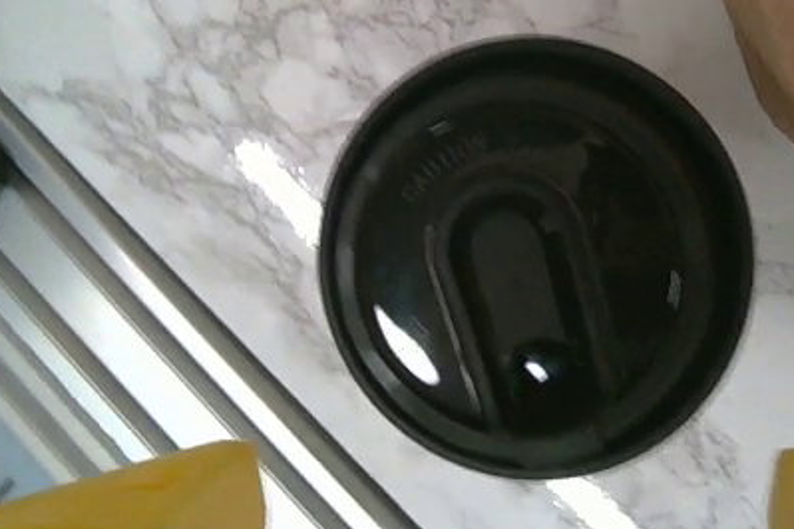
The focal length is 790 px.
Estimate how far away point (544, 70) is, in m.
0.146
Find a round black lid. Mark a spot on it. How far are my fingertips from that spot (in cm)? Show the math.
Where the fingertips would meet: at (518, 483), depth ≈ 9.3 cm
Round black lid: at (538, 243), depth ≈ 14.3 cm
Ahead = object depth − fingertip depth = 14.3 − 9.3 = 5.0 cm
Right of the fingertips ≈ 0.4 cm
Down from the fingertips ≈ -2.5 cm
Distance = √(ahead² + right² + down²) = √(5.0² + 0.4² + (-2.5)²) = 5.6 cm
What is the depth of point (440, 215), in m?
0.147
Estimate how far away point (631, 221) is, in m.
0.141
